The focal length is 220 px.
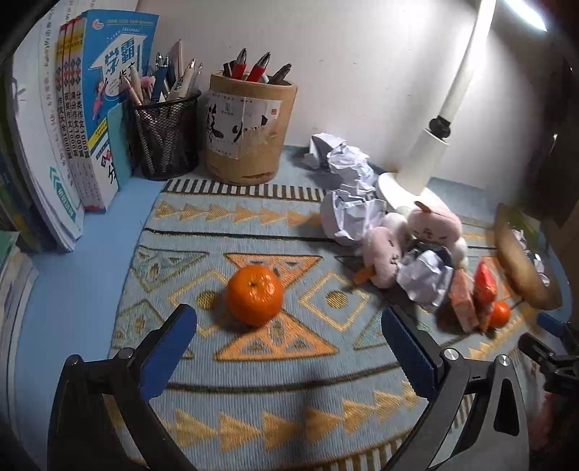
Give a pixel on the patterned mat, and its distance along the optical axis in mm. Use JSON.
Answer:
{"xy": [290, 380], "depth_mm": 124}

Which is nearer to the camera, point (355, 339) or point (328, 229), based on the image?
point (355, 339)

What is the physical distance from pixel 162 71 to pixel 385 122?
1.038 feet

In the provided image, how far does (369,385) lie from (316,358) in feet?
0.151

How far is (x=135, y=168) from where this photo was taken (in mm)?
231

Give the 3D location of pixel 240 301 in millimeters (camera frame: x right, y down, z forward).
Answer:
(-28, 35, 128)

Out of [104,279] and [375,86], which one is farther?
[375,86]

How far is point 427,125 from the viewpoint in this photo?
0.287 m

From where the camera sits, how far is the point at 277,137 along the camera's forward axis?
221 mm

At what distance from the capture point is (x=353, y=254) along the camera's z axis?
0.210 m

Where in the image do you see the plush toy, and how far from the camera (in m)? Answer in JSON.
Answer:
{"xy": [416, 235], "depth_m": 0.174}

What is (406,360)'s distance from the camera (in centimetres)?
7.7

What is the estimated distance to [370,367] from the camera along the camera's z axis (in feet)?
0.451

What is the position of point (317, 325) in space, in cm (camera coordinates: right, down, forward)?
(2.3, 6.1, 15.5)

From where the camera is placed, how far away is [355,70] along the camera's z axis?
22.7 cm

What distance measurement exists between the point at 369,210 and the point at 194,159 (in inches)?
8.40

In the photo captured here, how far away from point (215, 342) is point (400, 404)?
14.4 cm

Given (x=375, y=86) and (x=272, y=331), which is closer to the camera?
(x=272, y=331)

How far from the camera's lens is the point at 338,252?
209 mm
